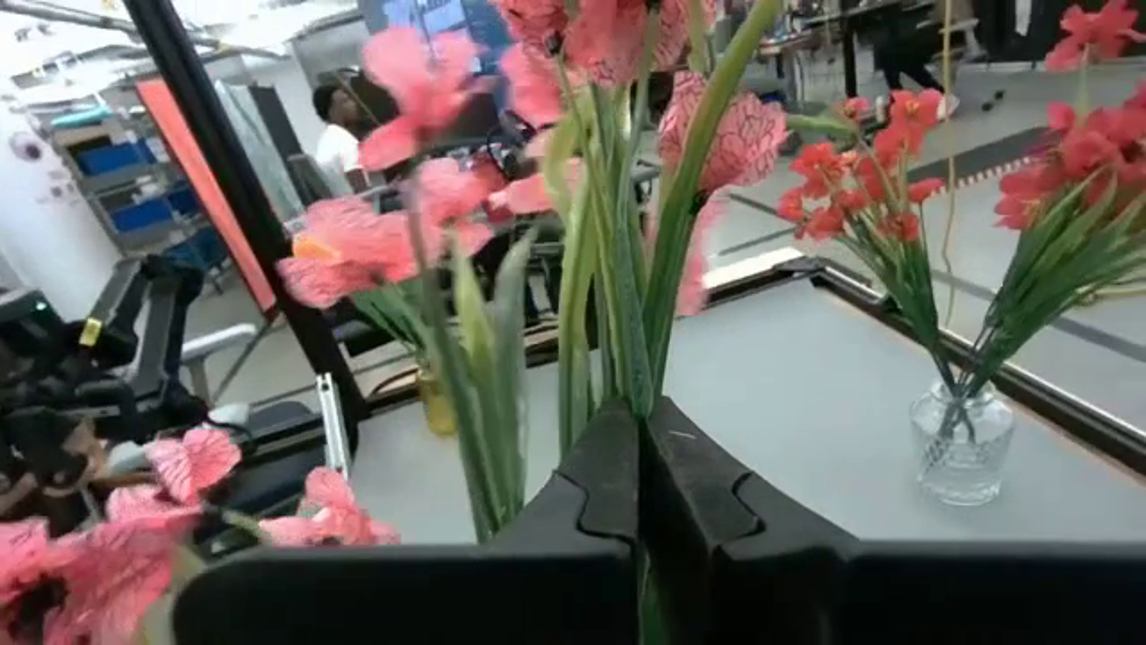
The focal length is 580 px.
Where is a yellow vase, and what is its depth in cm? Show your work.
Pixel: (432, 411)
Edge pixels: (425, 368), (445, 436)
Span in pixels = sqrt((445 - 425)^2 + (436 - 368)^2) = 71 px
Actual span ≈ 9.8 cm
Distance from the camera = focal length * actual span / span in pixels = 580 * 9.8 / 71 = 80.1 cm
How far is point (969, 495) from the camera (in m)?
0.484
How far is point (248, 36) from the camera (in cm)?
415.1
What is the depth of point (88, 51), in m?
3.915
